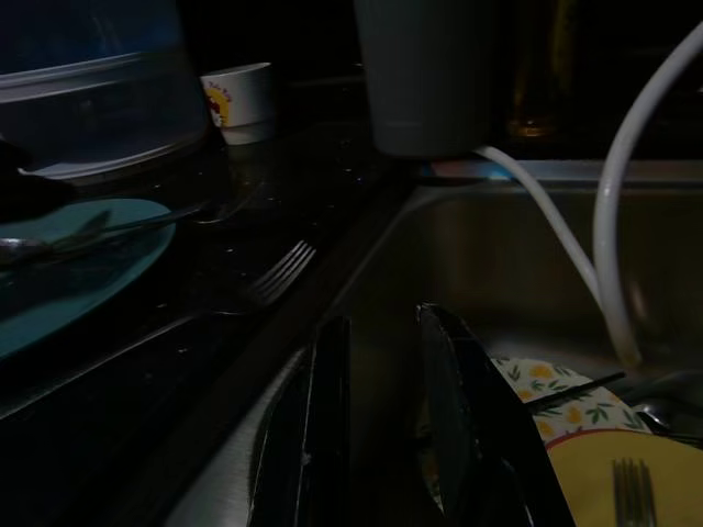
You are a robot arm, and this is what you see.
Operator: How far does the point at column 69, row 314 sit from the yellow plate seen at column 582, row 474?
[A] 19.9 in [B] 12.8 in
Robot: B
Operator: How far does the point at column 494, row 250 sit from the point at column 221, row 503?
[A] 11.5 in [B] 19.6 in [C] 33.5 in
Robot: A
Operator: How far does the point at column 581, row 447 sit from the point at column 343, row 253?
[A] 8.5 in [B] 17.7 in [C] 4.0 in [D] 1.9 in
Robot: A
